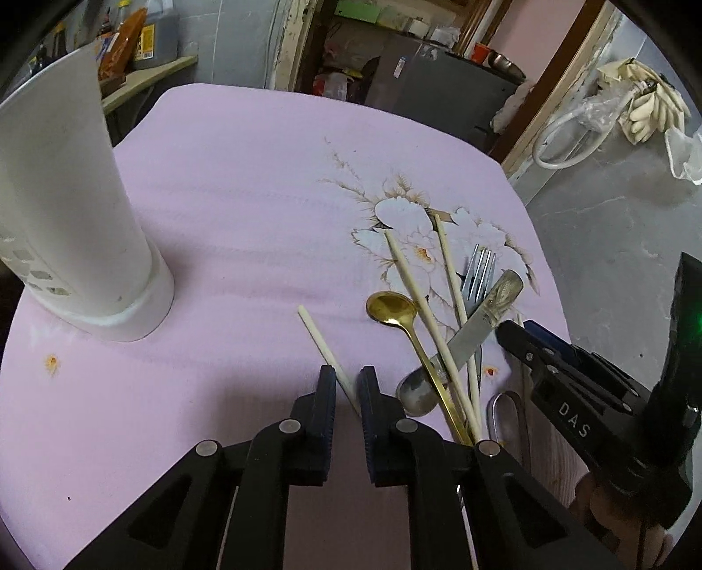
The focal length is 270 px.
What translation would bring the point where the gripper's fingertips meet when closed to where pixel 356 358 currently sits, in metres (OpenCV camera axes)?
(0.005, -0.008, 0.004)

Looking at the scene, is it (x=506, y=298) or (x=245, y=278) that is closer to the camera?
(x=245, y=278)

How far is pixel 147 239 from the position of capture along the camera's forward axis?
0.107 meters

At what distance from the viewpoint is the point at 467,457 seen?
0.064m

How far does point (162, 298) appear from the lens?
11.4 cm

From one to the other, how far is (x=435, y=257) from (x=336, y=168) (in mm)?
110

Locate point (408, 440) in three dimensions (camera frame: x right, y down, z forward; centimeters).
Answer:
(1.8, 3.8, 6.9)

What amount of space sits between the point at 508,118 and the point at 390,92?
0.482 metres

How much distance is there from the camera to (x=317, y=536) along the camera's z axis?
3.46 inches

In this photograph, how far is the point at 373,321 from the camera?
148mm

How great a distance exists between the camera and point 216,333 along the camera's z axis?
0.122m

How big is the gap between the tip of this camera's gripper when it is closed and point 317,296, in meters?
0.046

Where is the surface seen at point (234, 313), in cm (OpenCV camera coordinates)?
(-5.7, 0.4, 12.9)

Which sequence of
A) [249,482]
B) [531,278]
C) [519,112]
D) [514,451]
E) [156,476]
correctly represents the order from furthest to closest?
[519,112] → [531,278] → [514,451] → [156,476] → [249,482]

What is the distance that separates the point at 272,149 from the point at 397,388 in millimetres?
208

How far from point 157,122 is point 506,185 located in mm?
423

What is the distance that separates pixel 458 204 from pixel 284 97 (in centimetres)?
23.4

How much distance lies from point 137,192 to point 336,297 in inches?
6.73

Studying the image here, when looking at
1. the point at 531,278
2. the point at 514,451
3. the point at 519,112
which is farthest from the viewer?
the point at 519,112

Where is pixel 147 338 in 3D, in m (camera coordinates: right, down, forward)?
(-0.102, 0.017, 0.109)

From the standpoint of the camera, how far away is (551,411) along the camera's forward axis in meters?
0.089

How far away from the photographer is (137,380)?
99mm

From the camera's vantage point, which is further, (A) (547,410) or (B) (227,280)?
(B) (227,280)

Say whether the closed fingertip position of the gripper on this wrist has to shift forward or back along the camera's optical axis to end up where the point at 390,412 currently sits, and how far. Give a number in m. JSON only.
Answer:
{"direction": "back", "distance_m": 0.043}

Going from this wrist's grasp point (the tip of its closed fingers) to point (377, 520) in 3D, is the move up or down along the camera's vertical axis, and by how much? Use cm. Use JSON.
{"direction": "down", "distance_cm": 6.7}

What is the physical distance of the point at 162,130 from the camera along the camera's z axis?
6.95 inches

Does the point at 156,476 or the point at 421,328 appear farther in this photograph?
the point at 421,328
